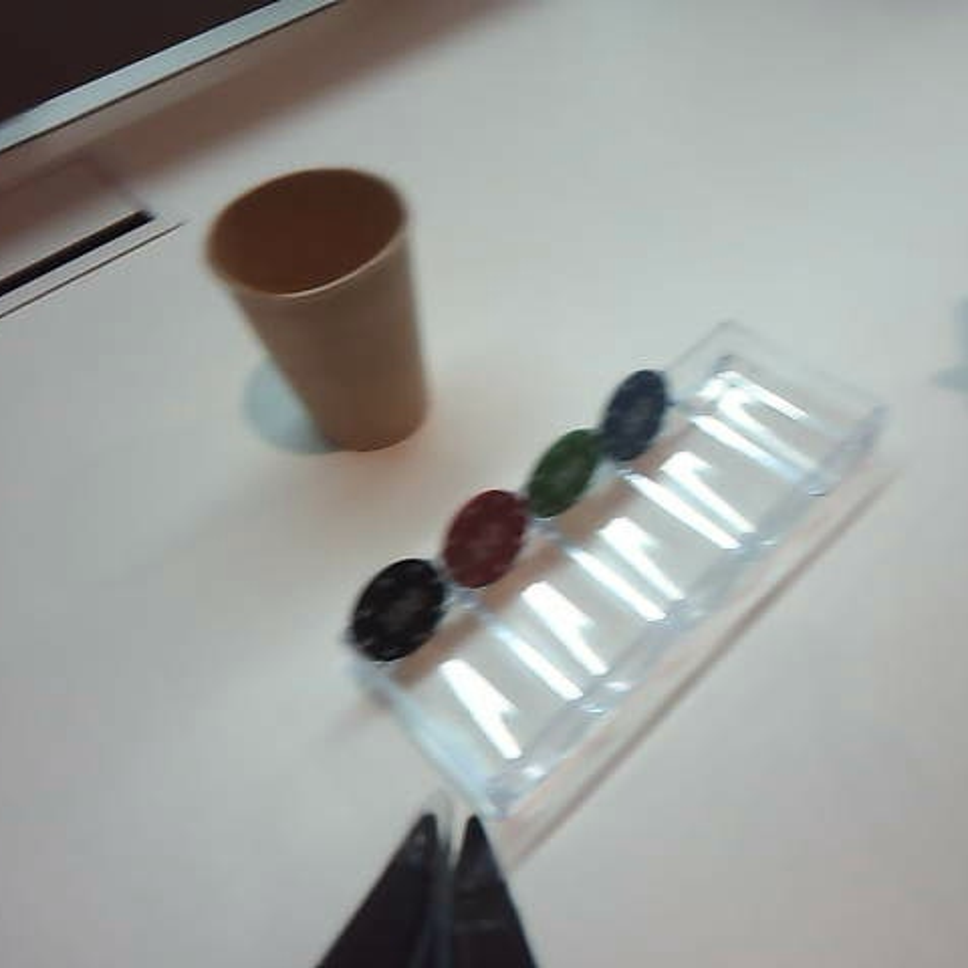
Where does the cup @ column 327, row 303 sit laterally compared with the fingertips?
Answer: Left by 2.5 inches
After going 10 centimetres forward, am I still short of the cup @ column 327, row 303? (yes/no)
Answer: Yes
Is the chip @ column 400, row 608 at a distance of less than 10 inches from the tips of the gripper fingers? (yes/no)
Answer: Yes
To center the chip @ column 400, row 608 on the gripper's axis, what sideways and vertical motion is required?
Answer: Left by 1.5 inches, down by 4.1 inches
